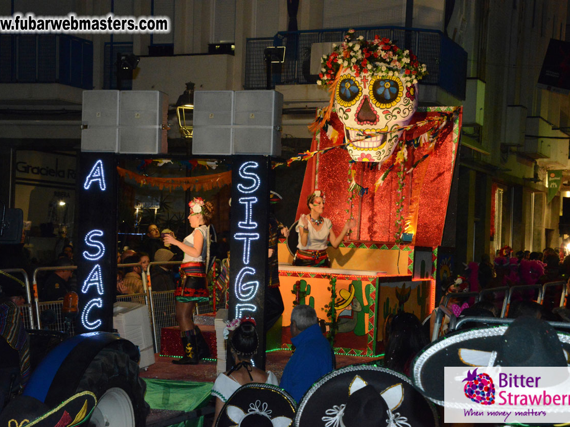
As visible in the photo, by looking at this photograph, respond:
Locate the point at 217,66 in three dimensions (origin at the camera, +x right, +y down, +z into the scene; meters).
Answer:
(-1.54, -3.35, 16.79)

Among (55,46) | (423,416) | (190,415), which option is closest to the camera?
(423,416)

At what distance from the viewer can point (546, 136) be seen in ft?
85.7

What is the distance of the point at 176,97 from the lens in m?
17.1

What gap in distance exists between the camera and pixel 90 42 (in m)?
17.8

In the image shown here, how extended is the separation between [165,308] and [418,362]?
320 inches

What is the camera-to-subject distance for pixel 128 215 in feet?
59.6

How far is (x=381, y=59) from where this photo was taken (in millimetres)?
10985

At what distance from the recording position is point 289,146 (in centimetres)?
1683

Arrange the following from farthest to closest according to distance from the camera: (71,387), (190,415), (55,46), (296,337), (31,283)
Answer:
(55,46) → (31,283) → (190,415) → (296,337) → (71,387)

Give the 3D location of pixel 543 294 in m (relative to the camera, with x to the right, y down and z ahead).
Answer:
(2.98, 0.93, 8.57)

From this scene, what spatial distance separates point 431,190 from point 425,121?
116cm

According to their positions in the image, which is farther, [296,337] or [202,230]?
[202,230]

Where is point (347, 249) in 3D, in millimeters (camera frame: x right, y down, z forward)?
(1037, 595, 12213)

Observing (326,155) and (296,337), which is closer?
(296,337)

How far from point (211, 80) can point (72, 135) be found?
3.90 meters

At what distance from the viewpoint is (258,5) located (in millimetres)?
17211

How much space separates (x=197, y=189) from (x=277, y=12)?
8.25m

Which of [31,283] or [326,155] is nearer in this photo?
[31,283]

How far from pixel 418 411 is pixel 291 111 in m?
13.7

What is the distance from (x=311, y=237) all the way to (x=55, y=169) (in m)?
11.0

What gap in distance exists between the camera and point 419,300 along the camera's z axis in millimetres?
10798

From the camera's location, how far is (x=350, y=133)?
1134cm
